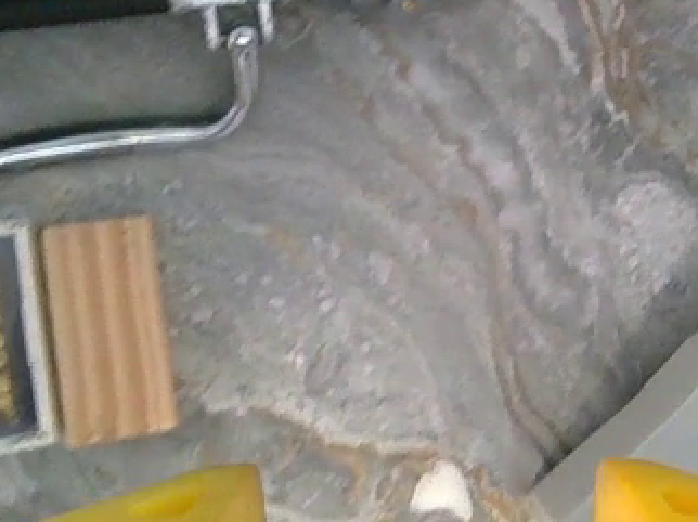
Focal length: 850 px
At a 6 centimetres opening, is the ridged wooden block at 111,345 too wide for the gripper fingers? (yes/no) Answer: No
In this wrist photo, which way must the ridged wooden block at 111,345 be shifted sideways to sit at the horizontal centre? Answer: Right
